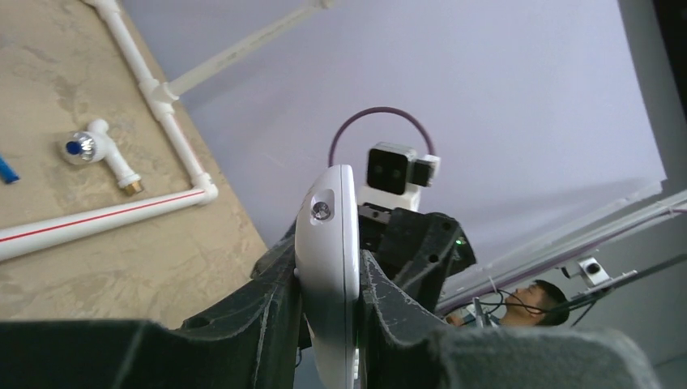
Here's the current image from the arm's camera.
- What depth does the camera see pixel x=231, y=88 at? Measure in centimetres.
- ~77.3cm.
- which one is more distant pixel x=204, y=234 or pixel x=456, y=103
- Pixel x=456, y=103.
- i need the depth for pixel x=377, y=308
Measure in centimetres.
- ~8.4cm.
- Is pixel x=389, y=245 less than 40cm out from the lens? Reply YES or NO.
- YES.
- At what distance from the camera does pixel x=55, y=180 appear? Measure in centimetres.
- ~37.1cm.
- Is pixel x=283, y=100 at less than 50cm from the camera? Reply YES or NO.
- NO.
